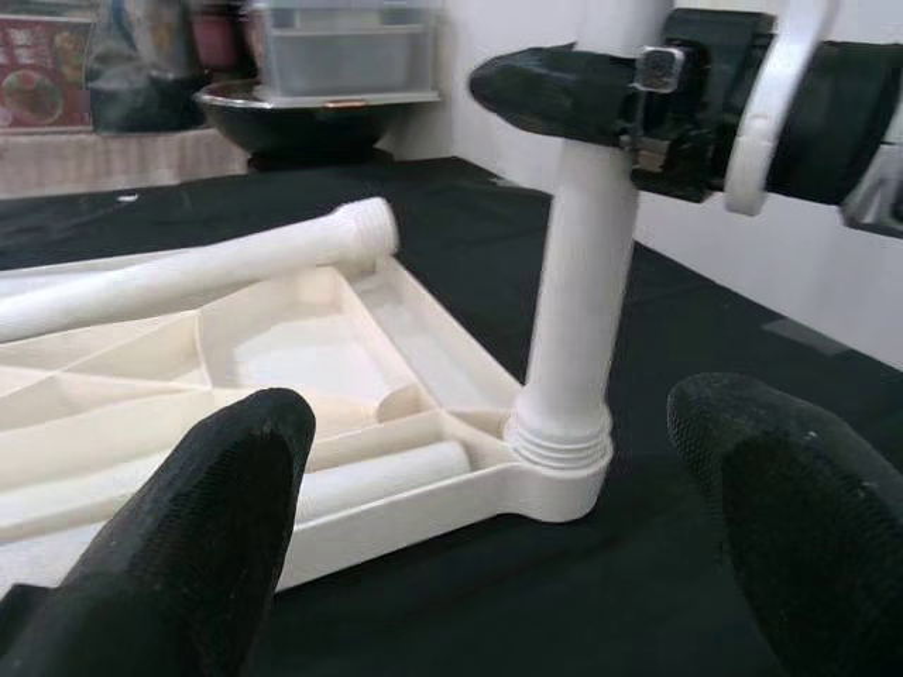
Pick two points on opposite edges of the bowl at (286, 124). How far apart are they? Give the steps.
Physical span ~ 26.4 cm
Endpoints: (204, 111), (378, 140)
Apparent span = sqrt((378 - 204)**2 + (140 - 111)**2) = 176 px
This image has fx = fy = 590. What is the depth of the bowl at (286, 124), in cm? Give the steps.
Depth = focal length * physical span / apparent span = 590 * 26.4 / 176 = 88.5 cm
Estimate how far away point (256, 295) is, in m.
0.44
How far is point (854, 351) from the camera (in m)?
0.47
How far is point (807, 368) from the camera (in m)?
0.44
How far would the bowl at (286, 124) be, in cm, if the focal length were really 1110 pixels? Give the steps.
Depth = focal length * physical span / apparent span = 1110 * 26.4 / 176 = 166.5 cm
